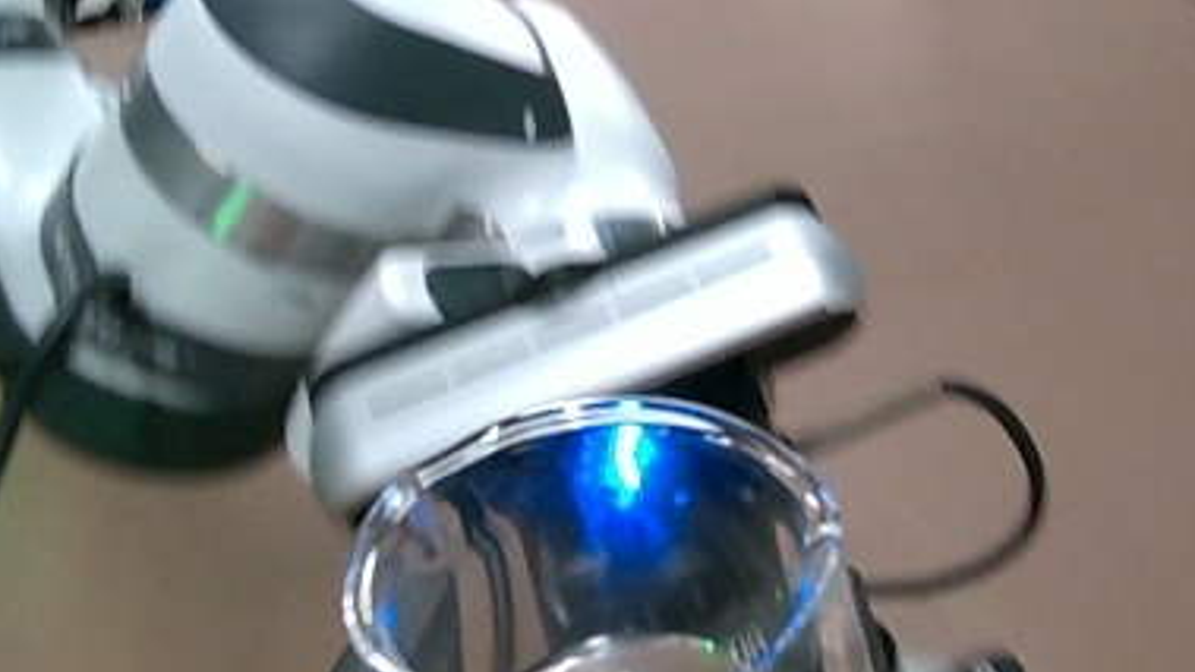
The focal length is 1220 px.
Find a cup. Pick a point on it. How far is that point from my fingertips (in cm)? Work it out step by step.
Where the fingertips would meet: at (626, 623), depth ≈ 16.4 cm
Cup: at (584, 597), depth ≈ 15.9 cm
Ahead = object depth − fingertip depth = 15.9 − 16.4 = -0.5 cm
Right of the fingertips ≈ -0.5 cm
Down from the fingertips ≈ -0.5 cm
Straight-line distance = √(ahead² + right² + down²) = √((-0.5)² + (-0.5)² + (-0.5)²) = 0.9 cm
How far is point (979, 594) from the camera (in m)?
0.48
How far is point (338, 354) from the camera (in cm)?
29.3
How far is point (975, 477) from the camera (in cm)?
53.6
